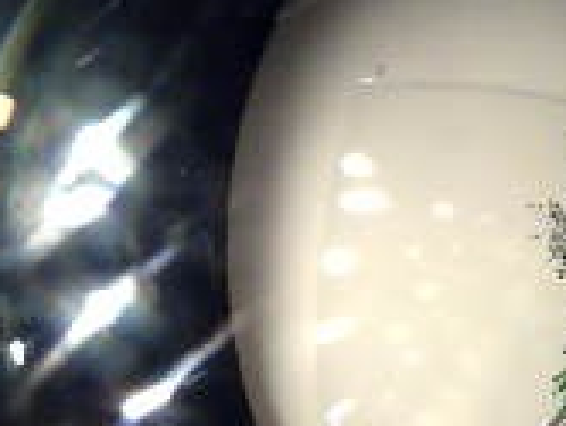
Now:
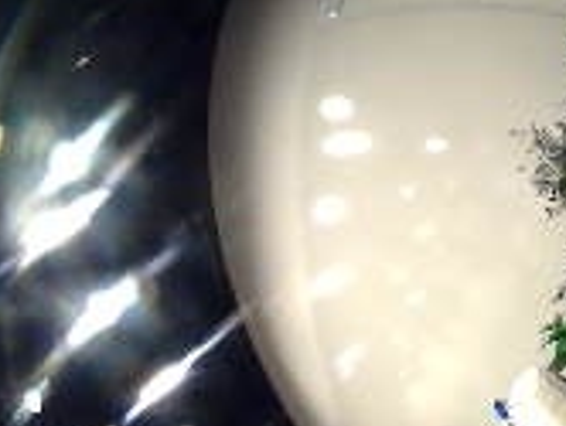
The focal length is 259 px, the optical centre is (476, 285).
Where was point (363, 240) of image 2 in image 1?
[372, 293]
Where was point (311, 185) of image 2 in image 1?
[326, 236]
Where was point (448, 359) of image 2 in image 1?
[448, 414]
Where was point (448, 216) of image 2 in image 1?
[458, 275]
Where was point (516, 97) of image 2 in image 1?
[524, 173]
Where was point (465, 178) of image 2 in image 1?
[476, 242]
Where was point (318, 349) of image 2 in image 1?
[310, 399]
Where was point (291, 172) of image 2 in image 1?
[306, 221]
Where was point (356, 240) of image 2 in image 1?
[365, 292]
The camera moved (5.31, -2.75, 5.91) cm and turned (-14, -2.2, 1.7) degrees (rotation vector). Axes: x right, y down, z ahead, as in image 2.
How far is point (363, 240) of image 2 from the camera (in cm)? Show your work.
In image 1: (372, 293)
Lens distortion: too large to triangulate
Estimated depth ≈ 97.4 cm
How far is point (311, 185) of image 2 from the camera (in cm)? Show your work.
In image 1: (326, 236)
Lens distortion: too large to triangulate
Estimated depth ≈ 98.0 cm
